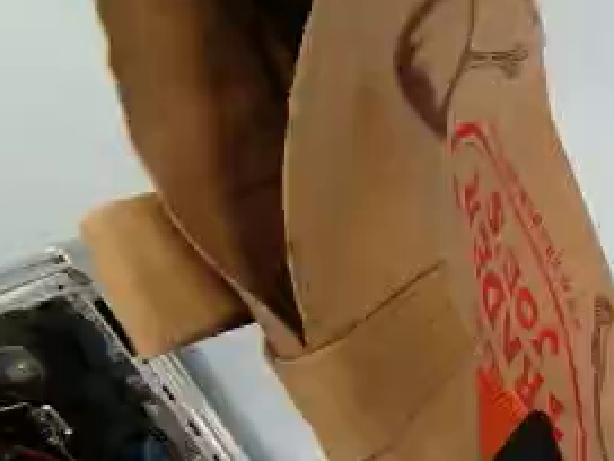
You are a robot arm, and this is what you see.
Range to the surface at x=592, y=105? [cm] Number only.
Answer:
57.6
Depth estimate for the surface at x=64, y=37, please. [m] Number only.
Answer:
0.696
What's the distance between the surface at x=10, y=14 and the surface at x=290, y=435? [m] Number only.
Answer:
0.560
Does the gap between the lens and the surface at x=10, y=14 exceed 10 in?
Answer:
Yes
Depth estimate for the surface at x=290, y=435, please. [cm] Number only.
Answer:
74.1
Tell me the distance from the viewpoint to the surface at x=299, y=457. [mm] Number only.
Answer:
743
